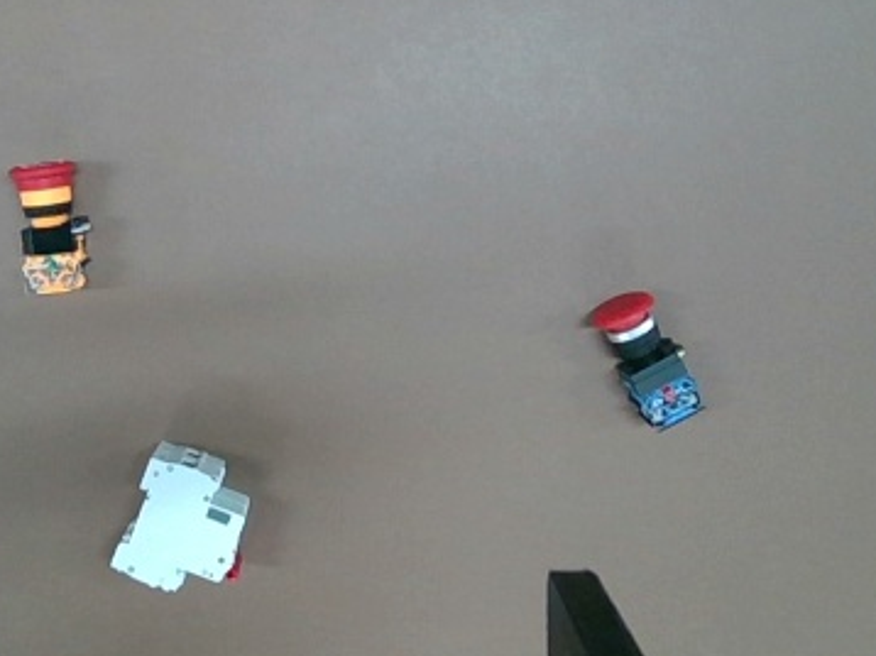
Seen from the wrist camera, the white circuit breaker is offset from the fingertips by 7cm to the left.
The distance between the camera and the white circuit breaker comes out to 57cm.
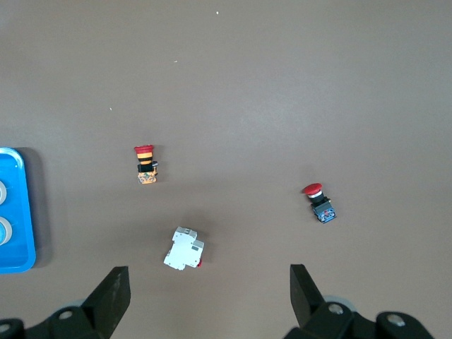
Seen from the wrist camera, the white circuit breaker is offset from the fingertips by 7cm to the left.
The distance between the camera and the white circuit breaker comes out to 56cm.
